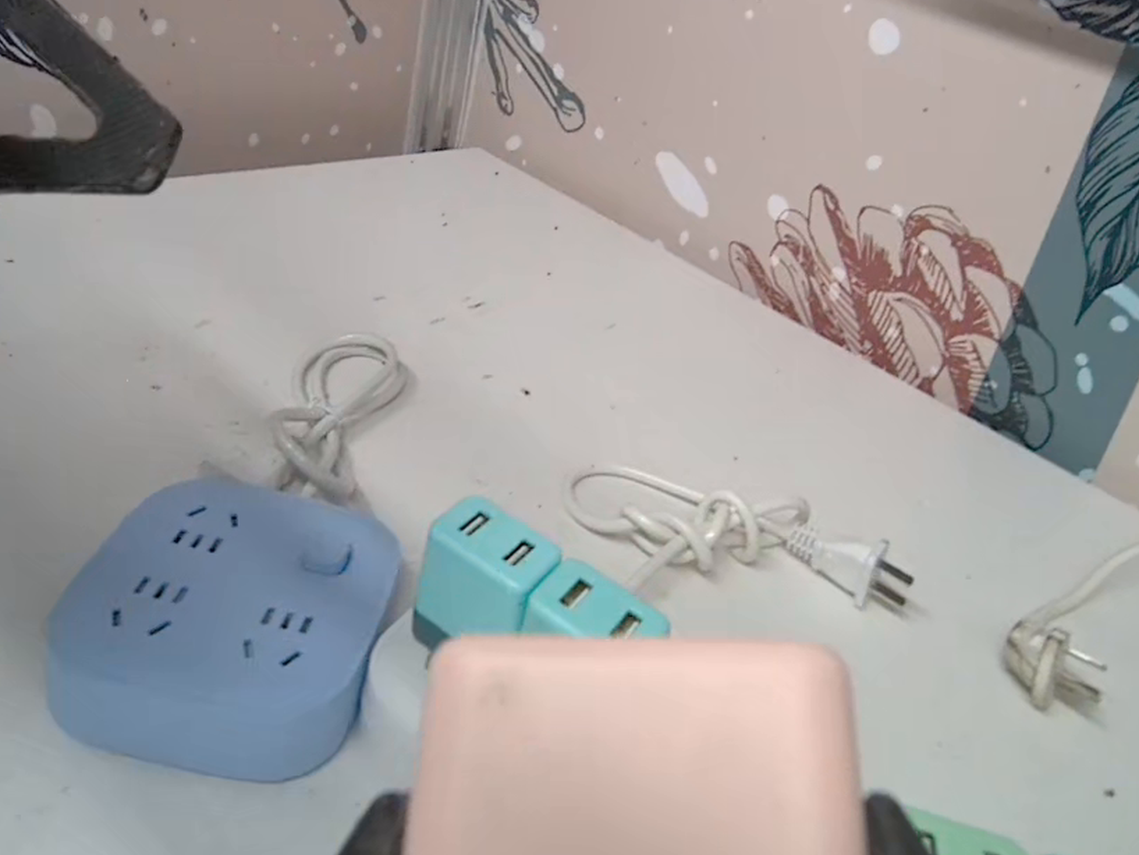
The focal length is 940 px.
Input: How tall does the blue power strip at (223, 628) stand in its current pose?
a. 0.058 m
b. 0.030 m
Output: b.
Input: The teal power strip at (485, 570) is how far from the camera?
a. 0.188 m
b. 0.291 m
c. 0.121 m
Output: b.
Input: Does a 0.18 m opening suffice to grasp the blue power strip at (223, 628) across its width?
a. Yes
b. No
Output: a.
